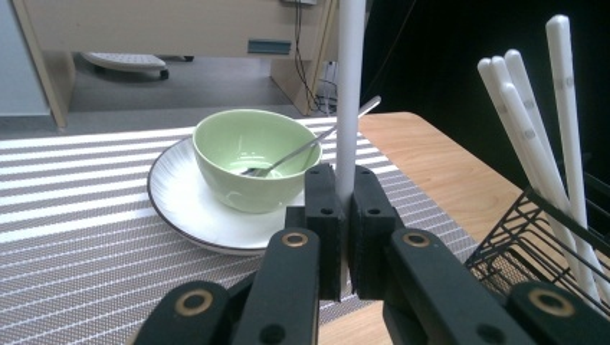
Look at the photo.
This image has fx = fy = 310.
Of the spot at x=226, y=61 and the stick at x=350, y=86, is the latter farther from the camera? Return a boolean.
false

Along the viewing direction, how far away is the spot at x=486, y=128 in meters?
1.099 m

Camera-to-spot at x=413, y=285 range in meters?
0.060 m

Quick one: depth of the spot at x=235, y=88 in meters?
1.859 m

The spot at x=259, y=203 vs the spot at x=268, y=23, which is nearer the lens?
the spot at x=259, y=203

